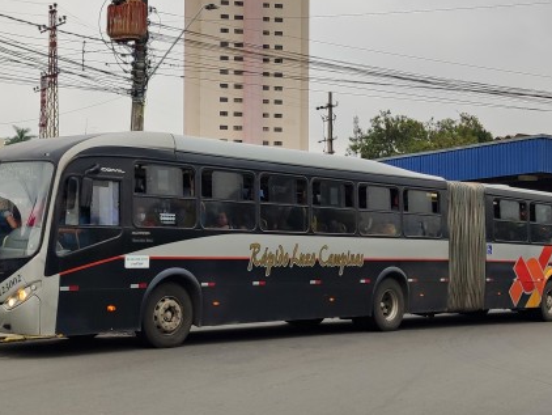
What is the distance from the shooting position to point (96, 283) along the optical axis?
12258mm

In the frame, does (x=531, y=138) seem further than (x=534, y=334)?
Yes

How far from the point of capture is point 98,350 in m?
13.1

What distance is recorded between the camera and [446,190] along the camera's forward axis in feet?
63.2

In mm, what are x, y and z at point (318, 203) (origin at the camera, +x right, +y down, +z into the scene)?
(811, -75, 16041)

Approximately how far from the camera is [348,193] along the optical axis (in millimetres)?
16699

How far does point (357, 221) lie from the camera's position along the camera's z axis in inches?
663

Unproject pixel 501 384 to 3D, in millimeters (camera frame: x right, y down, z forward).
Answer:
(2809, 2197, 10525)

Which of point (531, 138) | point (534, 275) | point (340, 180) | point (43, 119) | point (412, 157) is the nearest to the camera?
point (340, 180)

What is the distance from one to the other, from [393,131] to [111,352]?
63.7m

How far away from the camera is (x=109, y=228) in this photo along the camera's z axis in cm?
1252

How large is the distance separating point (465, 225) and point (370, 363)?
8089 millimetres

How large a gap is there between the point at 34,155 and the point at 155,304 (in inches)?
115

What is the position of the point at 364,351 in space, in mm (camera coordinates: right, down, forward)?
(1438, 2343, 13742)

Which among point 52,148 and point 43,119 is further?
point 43,119

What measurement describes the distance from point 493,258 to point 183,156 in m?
9.66

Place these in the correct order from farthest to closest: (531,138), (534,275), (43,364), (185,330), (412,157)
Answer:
(412,157), (531,138), (534,275), (185,330), (43,364)

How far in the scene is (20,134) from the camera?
64968 millimetres

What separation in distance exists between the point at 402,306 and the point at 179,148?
6.74 m

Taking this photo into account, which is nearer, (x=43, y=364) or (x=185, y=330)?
(x=43, y=364)

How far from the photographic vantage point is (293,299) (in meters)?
15.5

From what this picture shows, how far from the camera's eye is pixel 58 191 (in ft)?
39.0

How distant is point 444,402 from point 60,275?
569 centimetres
